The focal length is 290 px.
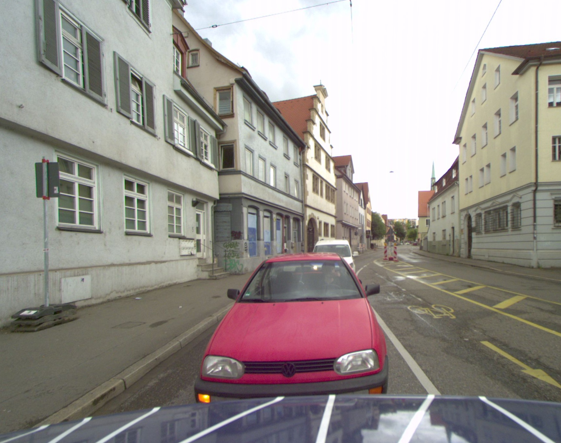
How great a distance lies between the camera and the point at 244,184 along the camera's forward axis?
15.2 meters

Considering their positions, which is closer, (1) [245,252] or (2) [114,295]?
(2) [114,295]

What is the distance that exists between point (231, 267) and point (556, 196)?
17.1 meters

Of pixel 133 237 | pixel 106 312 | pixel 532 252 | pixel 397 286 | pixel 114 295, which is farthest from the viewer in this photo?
pixel 532 252

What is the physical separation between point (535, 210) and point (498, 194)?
407cm

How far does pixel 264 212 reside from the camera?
17.5 meters

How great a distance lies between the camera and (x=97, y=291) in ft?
25.6

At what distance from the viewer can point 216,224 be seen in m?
15.3

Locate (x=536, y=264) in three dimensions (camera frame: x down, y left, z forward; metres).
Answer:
(2.16, -13.39, 13.09)

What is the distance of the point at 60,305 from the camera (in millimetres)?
6811

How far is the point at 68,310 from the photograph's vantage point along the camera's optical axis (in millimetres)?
7011

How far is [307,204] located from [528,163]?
1537cm

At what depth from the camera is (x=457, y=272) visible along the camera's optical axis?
14011mm

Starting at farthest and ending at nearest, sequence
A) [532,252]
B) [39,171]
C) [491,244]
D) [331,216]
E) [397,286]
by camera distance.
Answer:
[331,216] → [491,244] → [532,252] → [397,286] → [39,171]

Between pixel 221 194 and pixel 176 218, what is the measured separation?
3676mm

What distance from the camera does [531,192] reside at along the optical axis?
13.6m

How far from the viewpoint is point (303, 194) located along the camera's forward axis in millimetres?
24115

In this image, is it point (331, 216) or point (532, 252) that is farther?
point (331, 216)

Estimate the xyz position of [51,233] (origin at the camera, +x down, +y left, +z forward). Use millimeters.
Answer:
(303, 4594, 7003)

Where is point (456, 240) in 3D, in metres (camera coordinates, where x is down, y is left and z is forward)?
(1.80, -17.20, 25.91)

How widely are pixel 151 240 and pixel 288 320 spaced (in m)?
8.24

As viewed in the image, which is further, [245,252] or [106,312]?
[245,252]

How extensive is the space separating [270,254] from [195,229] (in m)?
6.17
